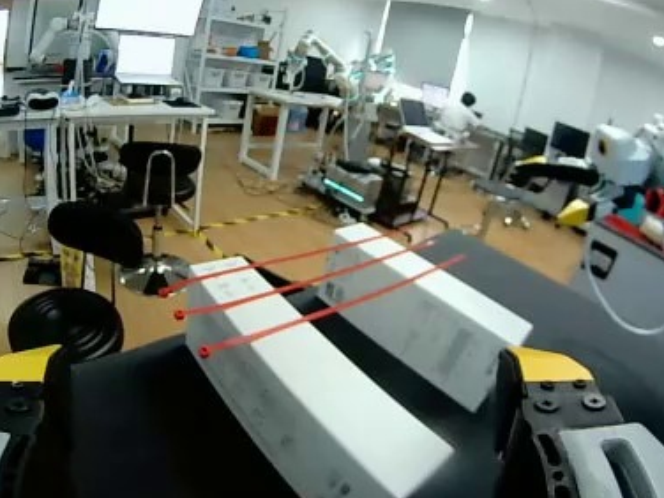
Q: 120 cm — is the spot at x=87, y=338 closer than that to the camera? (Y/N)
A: Y
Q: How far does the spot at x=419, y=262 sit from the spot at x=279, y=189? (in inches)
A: 108.0
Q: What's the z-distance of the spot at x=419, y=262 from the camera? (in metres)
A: 0.476
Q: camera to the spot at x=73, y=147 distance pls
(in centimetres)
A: 134.7
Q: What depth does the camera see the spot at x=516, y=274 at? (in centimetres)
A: 76.4
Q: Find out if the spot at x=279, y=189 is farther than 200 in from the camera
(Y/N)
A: N
